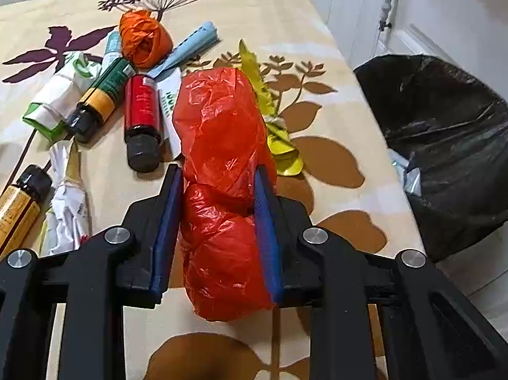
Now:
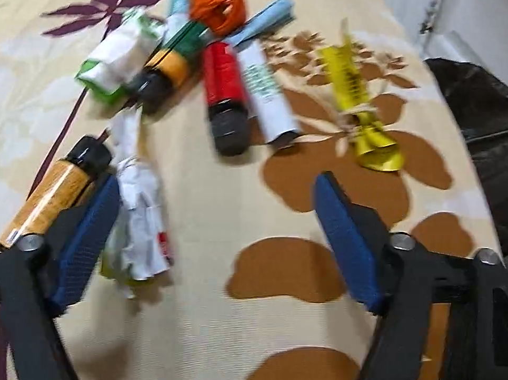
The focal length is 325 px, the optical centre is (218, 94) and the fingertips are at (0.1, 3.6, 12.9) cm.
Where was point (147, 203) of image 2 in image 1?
[72, 214]
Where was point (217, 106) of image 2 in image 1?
[131, 132]
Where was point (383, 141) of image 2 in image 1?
[283, 148]
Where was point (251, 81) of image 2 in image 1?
[166, 106]
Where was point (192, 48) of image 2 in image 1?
[115, 84]
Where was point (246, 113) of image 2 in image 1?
[157, 135]
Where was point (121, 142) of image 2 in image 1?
[57, 168]
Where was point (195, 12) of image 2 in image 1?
[124, 49]
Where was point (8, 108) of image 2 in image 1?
out of view
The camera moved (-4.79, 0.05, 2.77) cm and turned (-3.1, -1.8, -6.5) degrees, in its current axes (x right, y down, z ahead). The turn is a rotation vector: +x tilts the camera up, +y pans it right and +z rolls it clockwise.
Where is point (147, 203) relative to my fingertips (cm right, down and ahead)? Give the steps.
In image 1: (72, 214)
Lens distortion: too large to triangulate
Estimated depth ≈ 12.4 cm
Right of the camera ≈ -2.9 cm
Down from the camera ≈ 4.4 cm
From the fingertips = (right, down, depth) − fingertips = (-2.9, 4.4, 12.4) − (0.1, 3.6, 12.9) = (-3.0, 0.8, -0.5) cm
Between the fingers? maybe
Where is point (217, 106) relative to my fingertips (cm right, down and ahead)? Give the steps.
In image 1: (131, 132)
Lens distortion: small
Corrected for the turn = (131, 132) rotated by (3.1, 1.8, 6.5) degrees = (139, 105)
Shift in x = 139 − 217 = -78 px
Pixels from centre = 139 − 218 = -79 px
Depth = (focal length × move right − pixels from centre × move ahead) / shift = (325 × (-4.79) − (-79) × 2.77) / (-78) = (-1556.75 − (-218.83)) / (-78) = -1337.92 / (-78) = 17.2 cm
Right of the camera = (x − centre x) × depth / focal length = (217 − 218) × 17.2 / 325 = -0.1 cm
Down from the camera = (y − centre y) × depth / focal length = (106 − 94) × 17.2 / 325 = 0.6 cm
From the fingertips = (right, down, depth) − fingertips = (-0.1, 0.6, 17.2) − (0.1, 3.6, 12.9) = (-0.2, -3.0, 4.3) cm
Between the fingers? no
